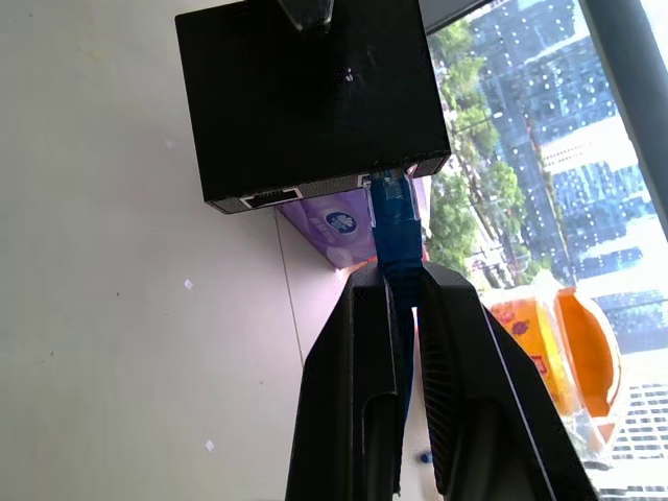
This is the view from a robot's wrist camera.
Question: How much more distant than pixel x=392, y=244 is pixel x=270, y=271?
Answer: Roughly 11.0 inches.

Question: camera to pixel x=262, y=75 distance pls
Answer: Roughly 3.7 inches.

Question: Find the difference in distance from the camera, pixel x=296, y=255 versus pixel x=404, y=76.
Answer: Roughly 12.6 inches.

